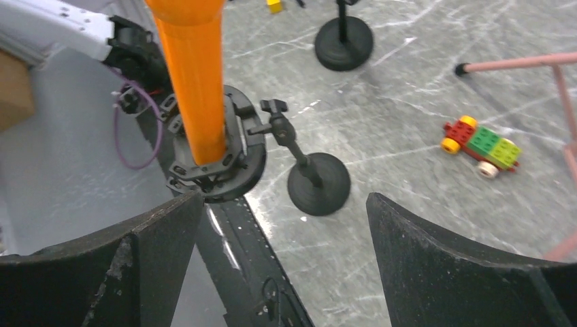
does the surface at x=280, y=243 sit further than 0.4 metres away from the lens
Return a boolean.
True
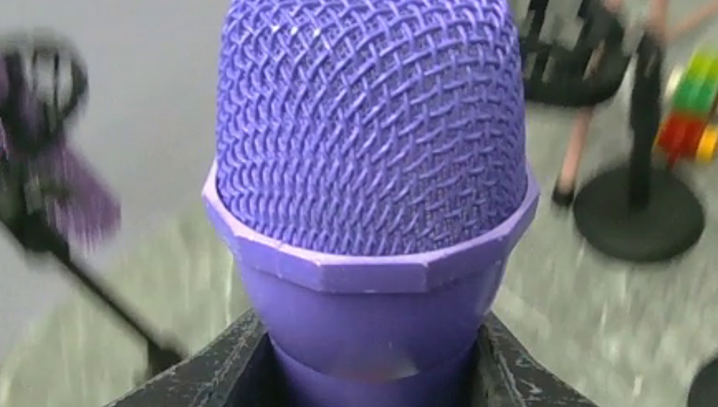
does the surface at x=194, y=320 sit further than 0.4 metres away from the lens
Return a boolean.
True
